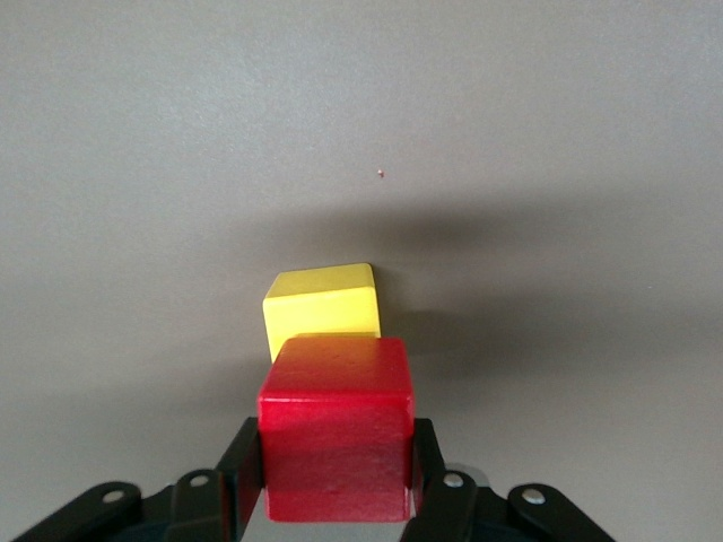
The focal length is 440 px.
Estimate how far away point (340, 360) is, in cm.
16.3
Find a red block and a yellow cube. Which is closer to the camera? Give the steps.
Red block: at (337, 424), depth ≈ 14.0 cm
Yellow cube: at (322, 298), depth ≈ 19.0 cm
Comparison: 14.0 < 19.0
Closer: red block
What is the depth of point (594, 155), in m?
0.224
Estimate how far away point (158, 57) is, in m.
0.202
